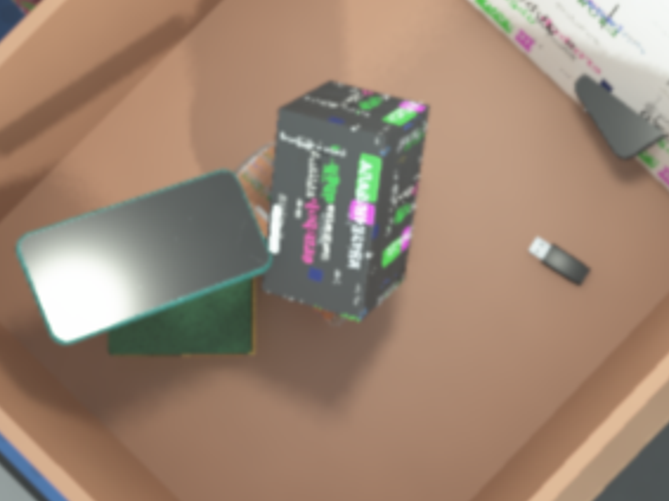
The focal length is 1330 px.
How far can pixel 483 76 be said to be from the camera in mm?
971

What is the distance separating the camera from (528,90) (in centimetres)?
96.9

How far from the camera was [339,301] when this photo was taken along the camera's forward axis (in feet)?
2.663

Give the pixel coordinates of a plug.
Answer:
(561, 261)

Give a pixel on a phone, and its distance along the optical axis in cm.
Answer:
(143, 256), 78.9 cm

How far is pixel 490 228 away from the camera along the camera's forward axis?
0.959m

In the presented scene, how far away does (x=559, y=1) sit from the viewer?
0.876m

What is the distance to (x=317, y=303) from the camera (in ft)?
2.687

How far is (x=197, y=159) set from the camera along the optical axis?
3.181 ft

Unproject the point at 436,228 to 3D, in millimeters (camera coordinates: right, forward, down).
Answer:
(74, 960, -16)

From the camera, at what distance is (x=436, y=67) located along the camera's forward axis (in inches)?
38.30
